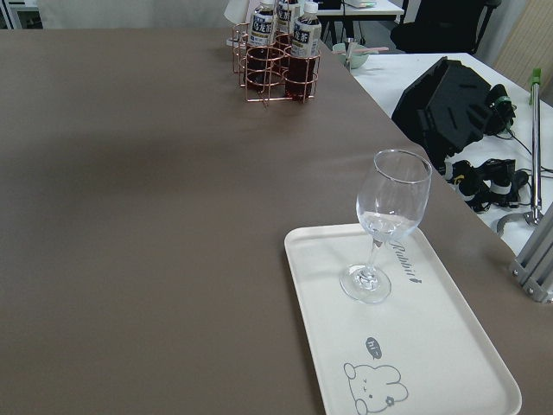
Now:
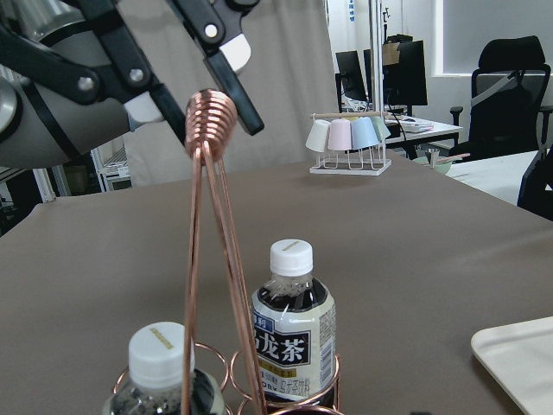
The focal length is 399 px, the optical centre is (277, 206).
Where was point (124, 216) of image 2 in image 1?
[21, 67]
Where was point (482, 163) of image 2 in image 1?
[400, 59]
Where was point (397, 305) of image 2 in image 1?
[248, 199]
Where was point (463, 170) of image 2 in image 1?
[379, 64]
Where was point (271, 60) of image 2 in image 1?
out of view
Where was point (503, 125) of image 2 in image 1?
[450, 11]
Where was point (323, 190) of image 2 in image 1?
[231, 70]
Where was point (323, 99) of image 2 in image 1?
out of view
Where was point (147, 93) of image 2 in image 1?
out of view
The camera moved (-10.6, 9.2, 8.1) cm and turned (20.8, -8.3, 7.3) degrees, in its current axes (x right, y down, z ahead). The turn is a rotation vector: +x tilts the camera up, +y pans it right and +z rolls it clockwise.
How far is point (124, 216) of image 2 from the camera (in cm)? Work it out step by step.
Same point in image 1: (21, 67)
Lens distortion: small
Corrected for the turn = (21, 67) rotated by (-20.8, 8.3, -7.3) degrees = (100, 247)
Disparity in y = 247 - 216 = 31 px
Pixels from centre = 247 - 206 = 41 px
Depth = (focal length · move down - pixels from centre · move ahead) / disparity = (399 · 9.2 - 41 · 8.1) / 31 = (3670.8 - 332.1) / 31 = 3338.7 / 31 = 107.7 cm
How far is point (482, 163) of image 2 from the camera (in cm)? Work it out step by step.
Same point in image 1: (400, 59)
Lens distortion: small
Corrected for the turn = (400, 59) rotated by (-20.8, 8.3, -7.3) degrees = (445, 189)
Disparity in x = 445 - 482 = -37 px
Pixels from centre = 445 - 277 = 168 px
Depth = (focal length · move right - pixels from centre · move ahead) / disparity = (399 · (-10.6) - 168 · 8.1) / (-37) = (-4229.4 - 1360.8) / (-37) = -5590.2 / (-37) = 151.1 cm
